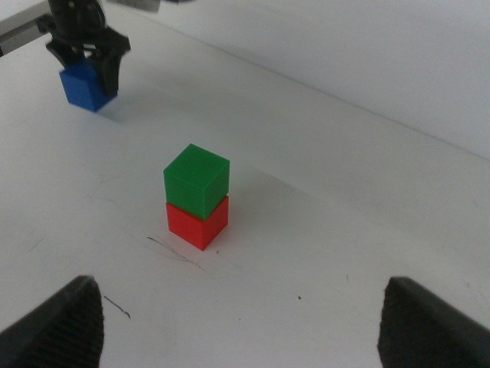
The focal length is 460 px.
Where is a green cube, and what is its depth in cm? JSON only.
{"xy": [195, 173], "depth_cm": 46.6}
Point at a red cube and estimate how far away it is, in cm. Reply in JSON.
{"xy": [195, 230], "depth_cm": 51.2}
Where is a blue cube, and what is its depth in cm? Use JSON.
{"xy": [80, 78], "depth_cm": 61.1}
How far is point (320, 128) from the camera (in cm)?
67.8
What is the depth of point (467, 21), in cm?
55.1
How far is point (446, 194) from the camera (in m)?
0.591
